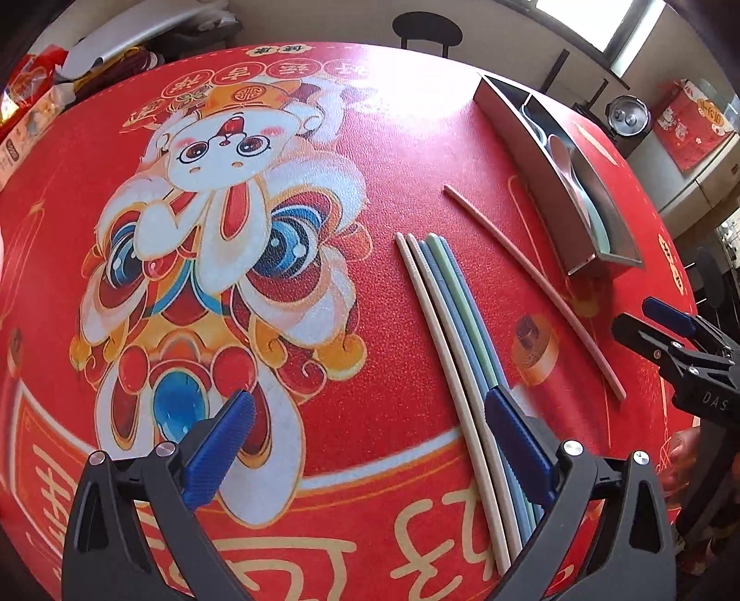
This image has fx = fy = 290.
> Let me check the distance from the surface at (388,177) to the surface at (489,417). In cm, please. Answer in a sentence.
The direct distance between the surface at (388,177) and the surface at (489,417) works out to 16.6 centimeters.
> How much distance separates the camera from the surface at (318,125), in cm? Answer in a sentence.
The surface at (318,125) lies at roughly 20.2 centimeters from the camera.
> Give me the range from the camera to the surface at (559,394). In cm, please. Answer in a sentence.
The surface at (559,394) is at a depth of 14.8 centimeters.
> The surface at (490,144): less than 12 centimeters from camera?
No
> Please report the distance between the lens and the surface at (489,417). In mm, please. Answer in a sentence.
Seen from the camera, the surface at (489,417) lies at a depth of 106 millimeters.
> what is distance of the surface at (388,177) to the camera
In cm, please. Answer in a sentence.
Looking through the camera, the surface at (388,177) is about 18.8 centimeters away.
